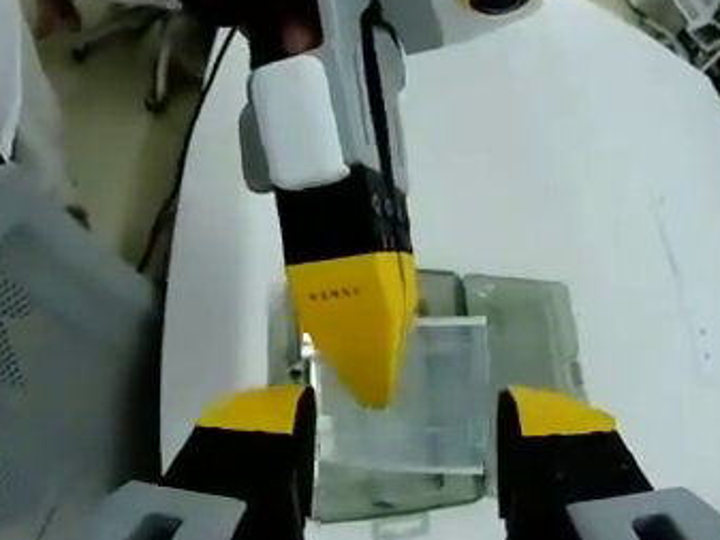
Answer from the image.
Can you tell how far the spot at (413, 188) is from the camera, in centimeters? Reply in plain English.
The distance from the camera to the spot at (413, 188) is 37.8 cm.
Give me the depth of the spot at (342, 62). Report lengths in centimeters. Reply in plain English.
The range from the camera to the spot at (342, 62) is 10.1 cm.
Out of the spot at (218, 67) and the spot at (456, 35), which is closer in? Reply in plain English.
In the depth comparison of the spot at (218, 67) and the spot at (456, 35), the closer one is the spot at (456, 35).
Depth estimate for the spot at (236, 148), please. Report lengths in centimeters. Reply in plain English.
The z-distance from the camera to the spot at (236, 148) is 33.3 cm.
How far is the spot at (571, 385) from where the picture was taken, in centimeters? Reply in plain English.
The distance between the lens and the spot at (571, 385) is 33.3 cm.
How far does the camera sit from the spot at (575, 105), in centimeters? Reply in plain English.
The spot at (575, 105) lies at roughly 52.6 cm from the camera.
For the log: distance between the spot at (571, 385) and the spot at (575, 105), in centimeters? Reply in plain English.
The distance from the spot at (571, 385) to the spot at (575, 105) is 38.8 cm.
